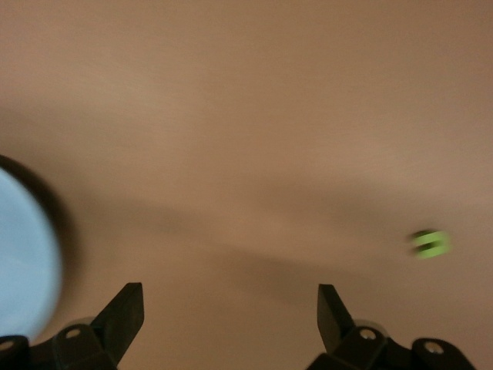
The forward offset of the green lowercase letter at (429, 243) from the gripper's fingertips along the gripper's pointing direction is 12 centimeters.
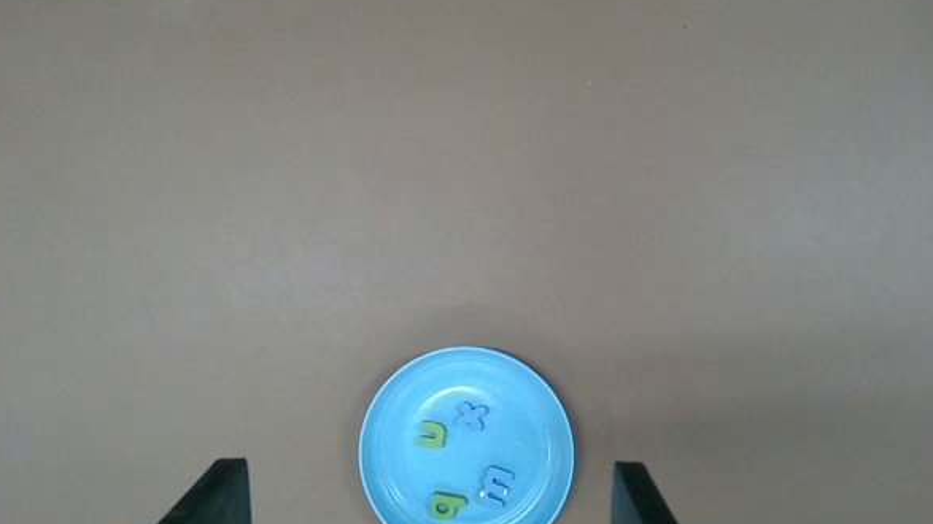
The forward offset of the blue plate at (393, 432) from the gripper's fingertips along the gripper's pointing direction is 41 centimeters.
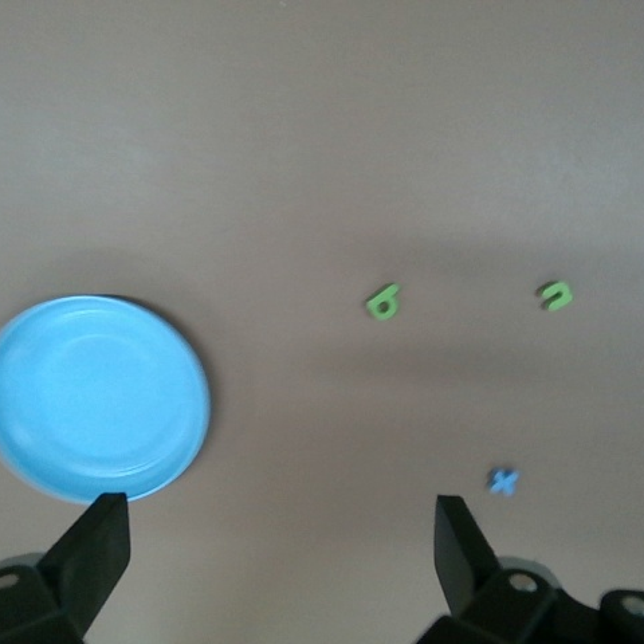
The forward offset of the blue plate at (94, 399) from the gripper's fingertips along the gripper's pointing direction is 32 centimeters.
